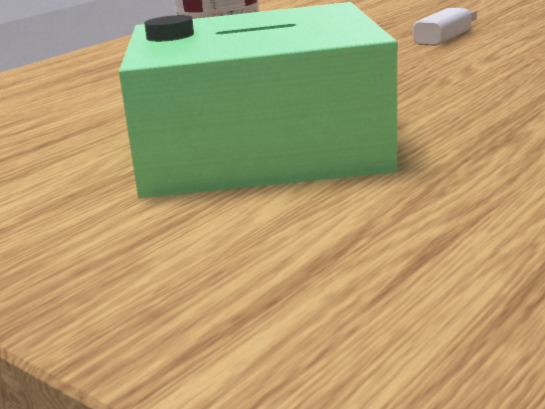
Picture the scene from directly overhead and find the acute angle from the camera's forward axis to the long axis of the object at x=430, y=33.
38 deg
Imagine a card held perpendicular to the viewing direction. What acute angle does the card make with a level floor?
67 deg
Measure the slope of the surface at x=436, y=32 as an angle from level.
90 deg
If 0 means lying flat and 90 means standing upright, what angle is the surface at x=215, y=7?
87 deg
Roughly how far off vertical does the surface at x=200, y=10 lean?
3 deg
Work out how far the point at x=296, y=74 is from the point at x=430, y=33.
256 mm
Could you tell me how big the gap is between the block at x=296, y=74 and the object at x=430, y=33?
144 mm
